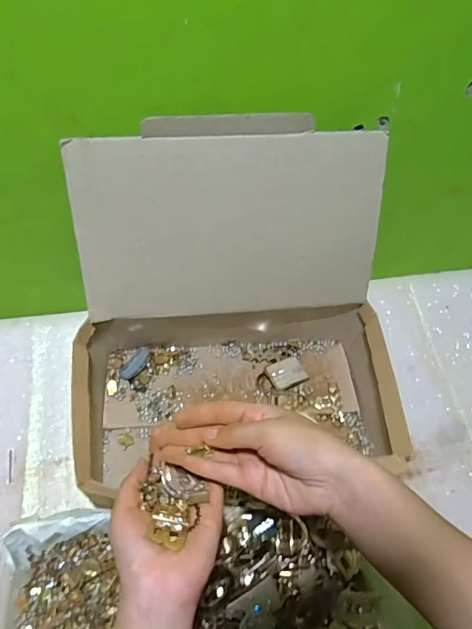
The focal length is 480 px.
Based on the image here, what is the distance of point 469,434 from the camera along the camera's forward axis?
0.583 m

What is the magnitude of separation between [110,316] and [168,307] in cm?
6.5

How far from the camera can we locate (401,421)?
0.480 metres

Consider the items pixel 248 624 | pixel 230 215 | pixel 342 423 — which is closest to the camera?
pixel 248 624

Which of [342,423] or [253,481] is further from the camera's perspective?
[342,423]

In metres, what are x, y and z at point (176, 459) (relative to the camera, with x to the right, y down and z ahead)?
(-0.044, 0.109, 0.355)

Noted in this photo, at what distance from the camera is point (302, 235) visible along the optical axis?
514mm

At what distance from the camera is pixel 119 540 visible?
339 millimetres

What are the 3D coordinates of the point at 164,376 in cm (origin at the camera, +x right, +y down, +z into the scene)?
(-9.0, 7.8, 60.0)

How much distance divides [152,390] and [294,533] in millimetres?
241

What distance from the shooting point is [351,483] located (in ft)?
1.043

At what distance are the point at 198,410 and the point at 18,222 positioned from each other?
0.288 metres

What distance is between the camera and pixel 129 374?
0.595m

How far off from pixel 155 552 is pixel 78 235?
304 mm

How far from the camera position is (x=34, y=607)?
1.443 feet

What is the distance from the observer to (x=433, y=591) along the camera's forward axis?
298 mm

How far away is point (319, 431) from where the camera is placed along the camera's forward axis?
1.084 feet

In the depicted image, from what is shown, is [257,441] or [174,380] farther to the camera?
[174,380]

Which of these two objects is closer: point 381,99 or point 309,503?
point 309,503

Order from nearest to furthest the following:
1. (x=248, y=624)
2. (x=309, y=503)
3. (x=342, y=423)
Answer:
(x=309, y=503) < (x=248, y=624) < (x=342, y=423)

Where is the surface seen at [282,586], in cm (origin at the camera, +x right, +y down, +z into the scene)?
(4.4, 25.7, 45.0)

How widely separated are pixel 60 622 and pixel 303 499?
276 millimetres

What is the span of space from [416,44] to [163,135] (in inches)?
9.53
